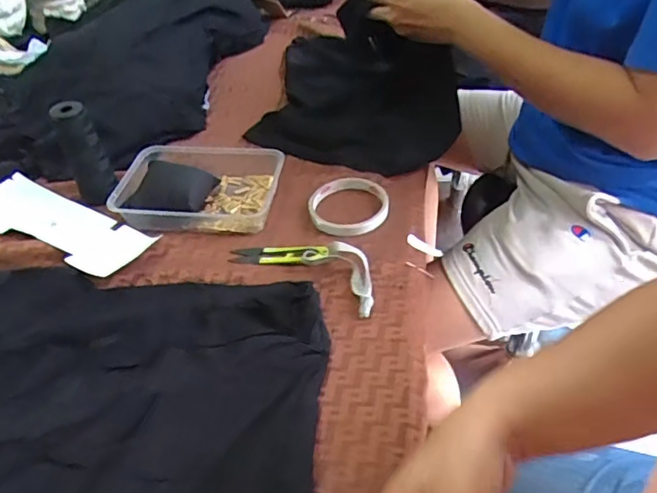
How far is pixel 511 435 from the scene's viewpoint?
1.012ft

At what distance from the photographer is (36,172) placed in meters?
0.653

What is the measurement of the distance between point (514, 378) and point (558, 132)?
0.457 m

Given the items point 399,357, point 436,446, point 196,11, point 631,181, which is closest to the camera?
point 436,446

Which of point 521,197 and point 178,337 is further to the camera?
point 521,197

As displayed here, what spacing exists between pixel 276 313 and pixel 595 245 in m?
0.425

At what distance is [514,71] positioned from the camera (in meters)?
0.581

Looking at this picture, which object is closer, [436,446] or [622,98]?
[436,446]

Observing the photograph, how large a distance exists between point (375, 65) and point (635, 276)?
0.493m

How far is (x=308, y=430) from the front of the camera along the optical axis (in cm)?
37.6

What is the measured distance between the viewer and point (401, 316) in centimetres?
46.2

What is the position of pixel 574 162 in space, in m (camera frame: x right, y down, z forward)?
(0.315, -0.108, 0.672)

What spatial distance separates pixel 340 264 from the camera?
0.504 m

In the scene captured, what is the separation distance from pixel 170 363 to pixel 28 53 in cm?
56.9

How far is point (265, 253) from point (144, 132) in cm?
27.4

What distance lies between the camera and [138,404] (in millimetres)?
403

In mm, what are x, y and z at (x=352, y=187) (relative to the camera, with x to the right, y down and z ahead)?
(27, -67, 600)

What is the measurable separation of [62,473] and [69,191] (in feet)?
1.156

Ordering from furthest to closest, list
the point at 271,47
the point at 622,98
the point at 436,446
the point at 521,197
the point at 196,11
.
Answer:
the point at 271,47
the point at 196,11
the point at 521,197
the point at 622,98
the point at 436,446

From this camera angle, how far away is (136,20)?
28.85 inches

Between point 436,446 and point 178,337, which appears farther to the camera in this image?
point 178,337

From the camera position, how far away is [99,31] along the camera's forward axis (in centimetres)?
70.4

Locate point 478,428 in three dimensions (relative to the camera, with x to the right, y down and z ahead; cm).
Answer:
(8.8, 10.7, 30.7)
